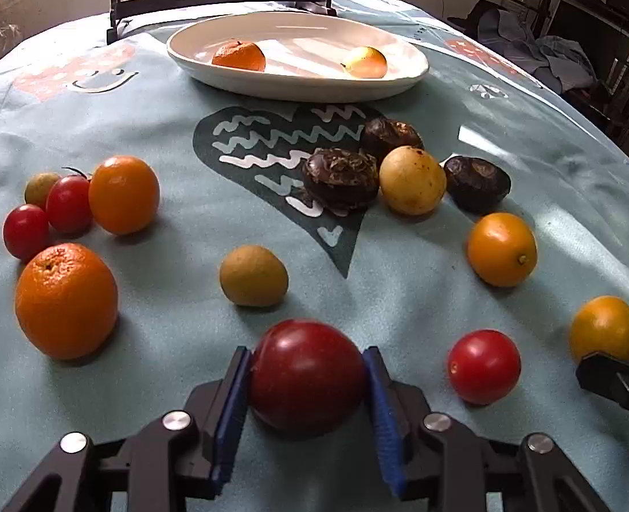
camera-to-yellow fruit @ <366, 63> distance (millimeters):
271
orange citrus position in the image:
<502, 249>
the spot at pixel <129, 293> observed depth (millimeters):
142
pixel of the dark red tomato:
<305, 383>
pixel of the mandarin:
<238, 55>
viewer distance to the spot at pixel <537, 329> (millimeters):
151
